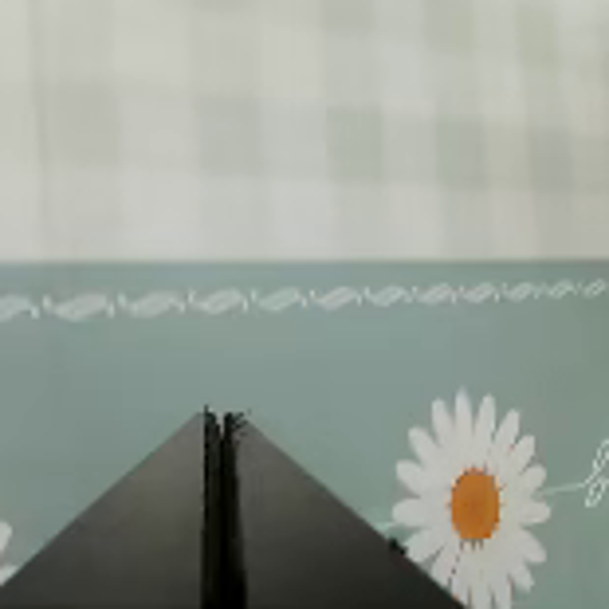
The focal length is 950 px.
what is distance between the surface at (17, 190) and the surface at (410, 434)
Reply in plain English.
Roughly 229 millimetres in a straight line.
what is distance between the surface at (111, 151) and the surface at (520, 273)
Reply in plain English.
Roughly 252 millimetres in a straight line.
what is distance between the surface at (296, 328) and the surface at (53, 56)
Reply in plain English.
Roughly 161 millimetres in a straight line.
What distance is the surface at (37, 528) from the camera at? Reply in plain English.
Depth: 359 millimetres.
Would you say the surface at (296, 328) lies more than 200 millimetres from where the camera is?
yep
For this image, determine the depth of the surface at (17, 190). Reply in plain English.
362 millimetres or so.
